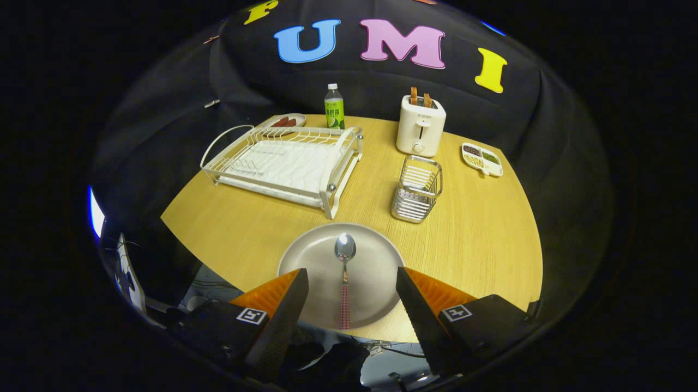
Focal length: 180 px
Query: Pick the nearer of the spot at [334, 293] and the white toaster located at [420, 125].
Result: The spot at [334, 293]
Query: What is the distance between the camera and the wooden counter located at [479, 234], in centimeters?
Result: 28.9 centimeters
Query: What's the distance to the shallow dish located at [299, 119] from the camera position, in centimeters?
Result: 64.1 centimeters
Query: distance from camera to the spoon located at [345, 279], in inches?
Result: 9.6 inches
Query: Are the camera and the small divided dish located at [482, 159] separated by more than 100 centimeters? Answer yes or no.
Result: No
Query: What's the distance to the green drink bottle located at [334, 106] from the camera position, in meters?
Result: 0.457 meters
